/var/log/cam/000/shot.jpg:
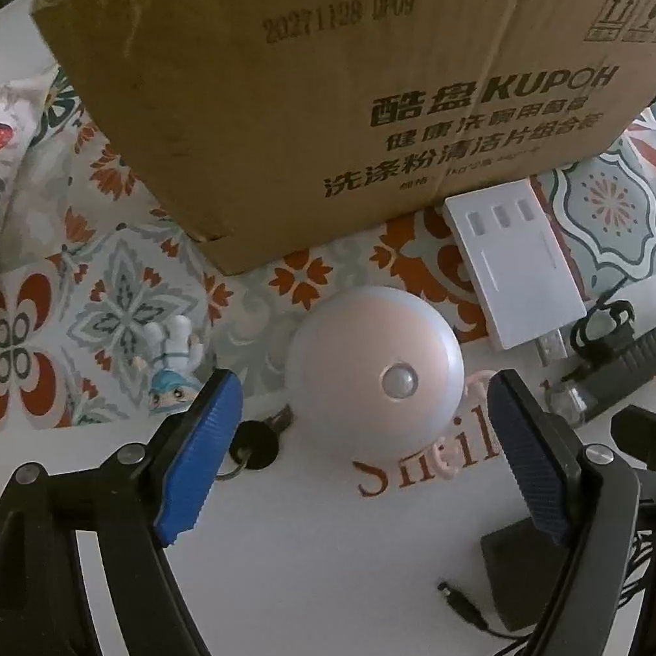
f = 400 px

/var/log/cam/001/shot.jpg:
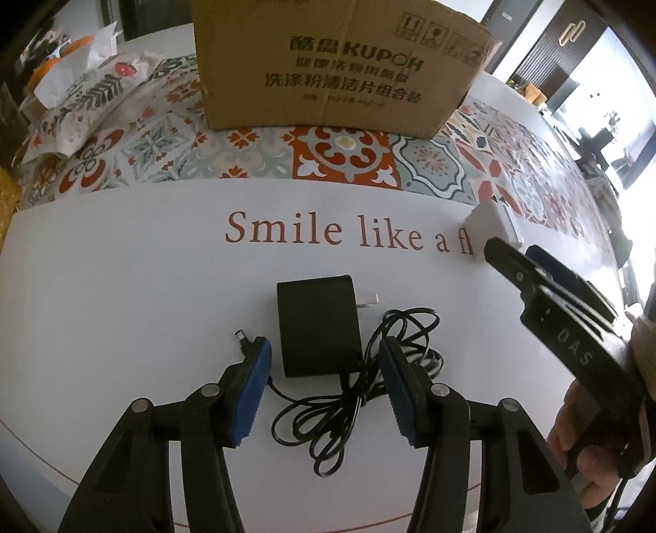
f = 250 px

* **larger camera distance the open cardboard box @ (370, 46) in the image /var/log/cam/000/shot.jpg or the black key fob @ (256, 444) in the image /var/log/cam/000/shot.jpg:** the black key fob
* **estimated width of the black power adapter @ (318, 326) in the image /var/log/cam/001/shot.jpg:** 4.1 cm
